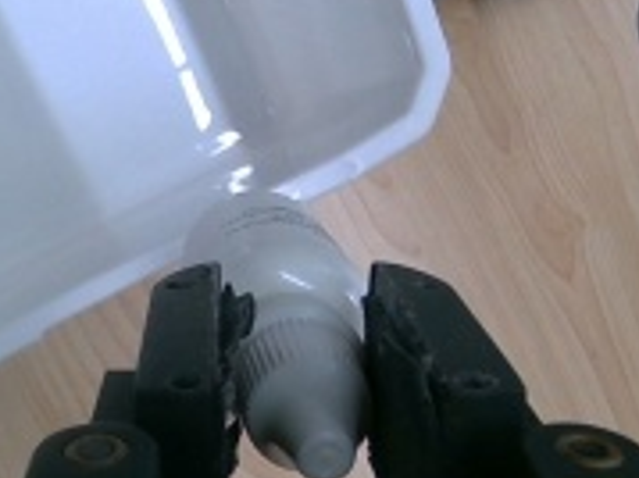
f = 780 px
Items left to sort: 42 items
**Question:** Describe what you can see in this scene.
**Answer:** Two black gripper fingers hold a small pale plastic bottle with a ridged, tapered cap. Behind it is a white, shiny plastic container. Both are above a light wood-grain surface.

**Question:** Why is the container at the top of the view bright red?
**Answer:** The container is white, not red.

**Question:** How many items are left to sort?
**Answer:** 42 items

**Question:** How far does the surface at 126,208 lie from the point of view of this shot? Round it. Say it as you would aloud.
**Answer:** Thirty-one centimetres.

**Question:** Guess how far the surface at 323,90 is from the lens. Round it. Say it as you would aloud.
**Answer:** Twenty-nine centimetres.

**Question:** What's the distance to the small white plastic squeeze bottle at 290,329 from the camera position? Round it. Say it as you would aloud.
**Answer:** Ten centimetres.

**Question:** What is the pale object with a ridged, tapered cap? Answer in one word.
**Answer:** Bottle

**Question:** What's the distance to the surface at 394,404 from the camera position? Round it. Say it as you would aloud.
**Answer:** Nine centimetres.

